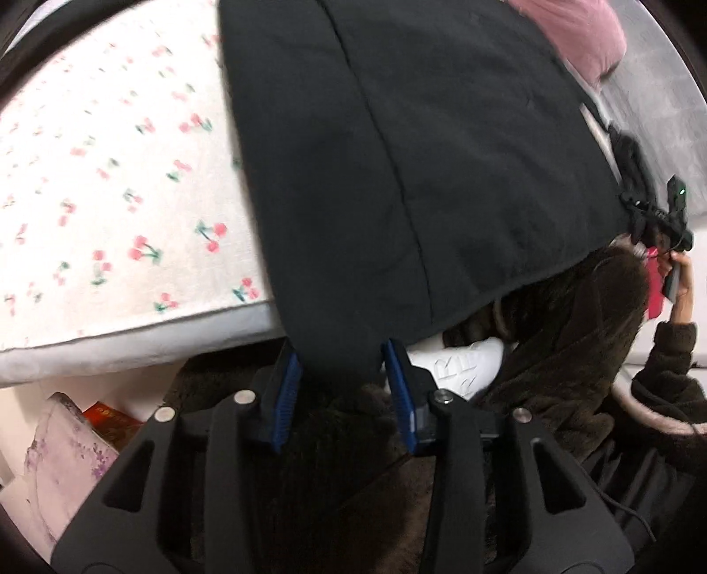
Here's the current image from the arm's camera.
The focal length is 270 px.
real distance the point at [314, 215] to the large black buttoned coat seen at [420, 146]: 77mm.
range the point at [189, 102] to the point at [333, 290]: 120mm.
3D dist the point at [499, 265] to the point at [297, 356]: 128mm.
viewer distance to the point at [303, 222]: 110mm.
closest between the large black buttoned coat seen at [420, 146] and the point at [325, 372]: The point at [325, 372].
